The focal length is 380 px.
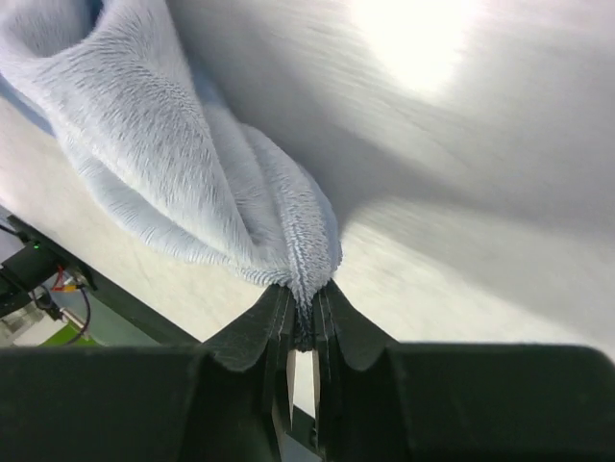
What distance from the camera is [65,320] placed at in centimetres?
108.0

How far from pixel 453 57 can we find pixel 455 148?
3.3 centimetres

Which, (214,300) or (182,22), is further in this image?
(214,300)

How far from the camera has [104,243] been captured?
444 millimetres

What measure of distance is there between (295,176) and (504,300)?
110mm

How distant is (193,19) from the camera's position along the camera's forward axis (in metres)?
0.166

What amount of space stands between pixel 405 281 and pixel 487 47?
119 millimetres

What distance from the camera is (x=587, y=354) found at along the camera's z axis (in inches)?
1.29

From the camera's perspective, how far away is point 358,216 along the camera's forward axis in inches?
7.37

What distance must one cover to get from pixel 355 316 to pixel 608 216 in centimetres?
9.6

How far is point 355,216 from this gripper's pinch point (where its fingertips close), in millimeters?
54

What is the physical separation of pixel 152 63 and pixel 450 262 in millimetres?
150

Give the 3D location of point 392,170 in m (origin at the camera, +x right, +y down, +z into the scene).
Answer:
(0.037, -0.025, 0.160)

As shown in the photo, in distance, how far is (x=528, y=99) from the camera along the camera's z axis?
0.115 m

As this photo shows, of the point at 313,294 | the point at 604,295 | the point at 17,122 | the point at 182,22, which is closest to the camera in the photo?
the point at 313,294

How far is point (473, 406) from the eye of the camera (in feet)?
0.096

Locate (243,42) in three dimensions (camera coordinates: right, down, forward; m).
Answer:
(-0.026, -0.079, 0.159)

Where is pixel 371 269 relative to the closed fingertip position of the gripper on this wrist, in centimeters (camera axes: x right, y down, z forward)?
(3.9, 0.3, 5.9)

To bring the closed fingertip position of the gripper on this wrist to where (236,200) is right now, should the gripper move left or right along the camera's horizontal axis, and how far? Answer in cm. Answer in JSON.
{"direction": "left", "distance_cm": 2.4}

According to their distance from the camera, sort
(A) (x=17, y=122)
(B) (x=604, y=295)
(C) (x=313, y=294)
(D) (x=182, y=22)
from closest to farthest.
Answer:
(C) (x=313, y=294) → (B) (x=604, y=295) → (D) (x=182, y=22) → (A) (x=17, y=122)

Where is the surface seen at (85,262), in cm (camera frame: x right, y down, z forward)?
(-33.8, 5.0, 57.5)

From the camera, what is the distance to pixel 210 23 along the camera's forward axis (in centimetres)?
16.3

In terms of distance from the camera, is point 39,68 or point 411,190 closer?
point 39,68

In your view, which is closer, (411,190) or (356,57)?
(356,57)

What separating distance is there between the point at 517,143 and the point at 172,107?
121mm

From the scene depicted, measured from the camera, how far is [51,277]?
65.3 cm

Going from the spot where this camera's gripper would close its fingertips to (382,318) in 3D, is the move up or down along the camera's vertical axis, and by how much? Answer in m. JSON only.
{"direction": "down", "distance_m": 0.035}
